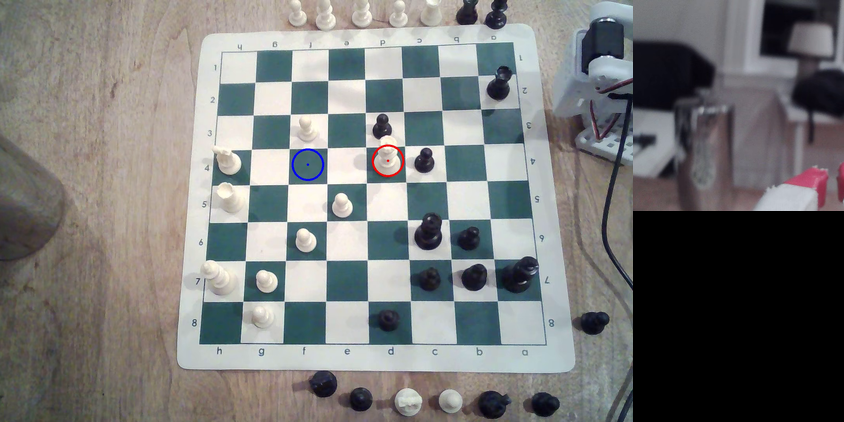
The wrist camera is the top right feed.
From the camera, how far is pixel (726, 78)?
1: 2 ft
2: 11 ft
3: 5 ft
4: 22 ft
3
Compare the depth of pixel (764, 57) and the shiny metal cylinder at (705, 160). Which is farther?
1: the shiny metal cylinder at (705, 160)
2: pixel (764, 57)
2
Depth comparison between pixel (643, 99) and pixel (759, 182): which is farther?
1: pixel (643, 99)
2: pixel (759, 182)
2
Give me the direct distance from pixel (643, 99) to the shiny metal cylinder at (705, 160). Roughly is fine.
2 ft
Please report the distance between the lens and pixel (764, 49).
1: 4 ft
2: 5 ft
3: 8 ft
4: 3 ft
2
